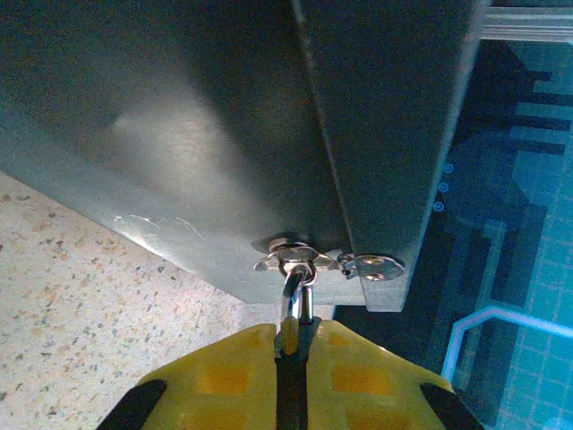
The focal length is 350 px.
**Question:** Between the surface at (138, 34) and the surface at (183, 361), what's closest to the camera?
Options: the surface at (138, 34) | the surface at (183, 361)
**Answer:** the surface at (138, 34)

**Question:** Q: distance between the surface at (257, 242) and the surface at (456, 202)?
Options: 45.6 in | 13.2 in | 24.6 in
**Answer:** 24.6 in

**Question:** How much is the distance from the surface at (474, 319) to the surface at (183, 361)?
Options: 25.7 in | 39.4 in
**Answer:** 25.7 in

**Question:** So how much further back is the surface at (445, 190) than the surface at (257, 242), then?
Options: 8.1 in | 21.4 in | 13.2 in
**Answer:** 21.4 in

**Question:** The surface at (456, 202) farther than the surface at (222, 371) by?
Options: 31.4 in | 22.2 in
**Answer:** 22.2 in

